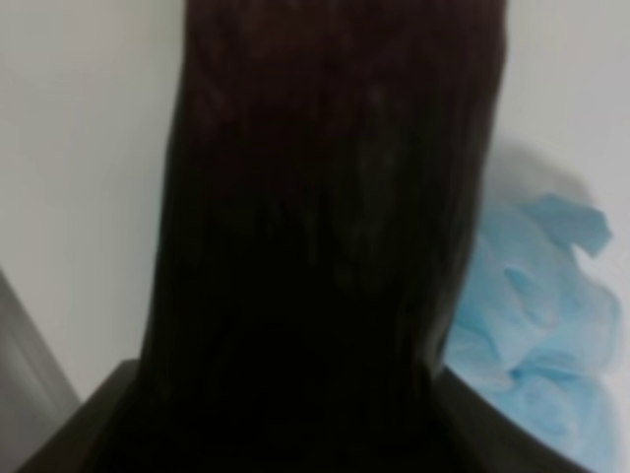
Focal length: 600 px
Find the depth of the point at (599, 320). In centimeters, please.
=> 23.8 cm
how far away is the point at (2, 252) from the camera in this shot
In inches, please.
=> 12.6 in
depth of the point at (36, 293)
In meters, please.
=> 0.323 m
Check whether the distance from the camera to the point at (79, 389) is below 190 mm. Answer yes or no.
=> No
